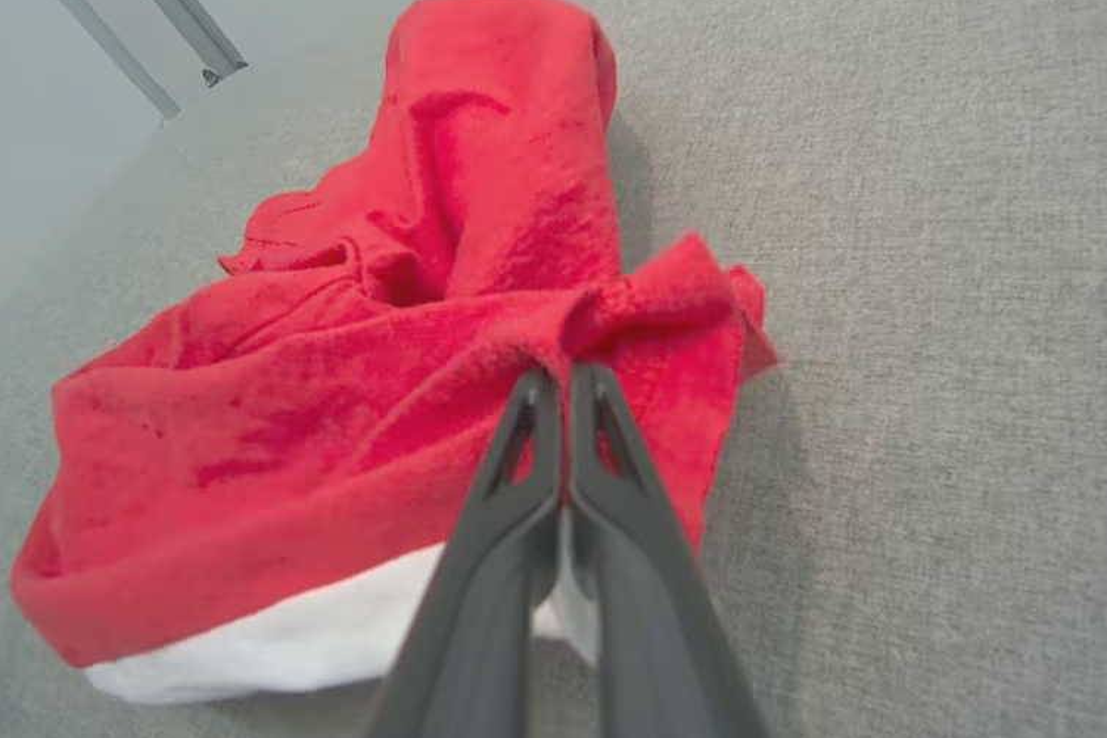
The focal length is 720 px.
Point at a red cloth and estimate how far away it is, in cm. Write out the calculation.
Position in the image: (364, 392)
Endpoints: (155, 701), (617, 209)
Apparent size = sqrt((617 - 155)^2 + (701 - 209)^2) = 675 px
True size: about 15.8 cm
Depth = focal length * true size / apparent size = 720 * 15.8 / 675 = 16.9 cm
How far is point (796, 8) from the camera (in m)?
0.278
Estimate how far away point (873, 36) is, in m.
0.246
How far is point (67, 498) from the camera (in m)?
0.184
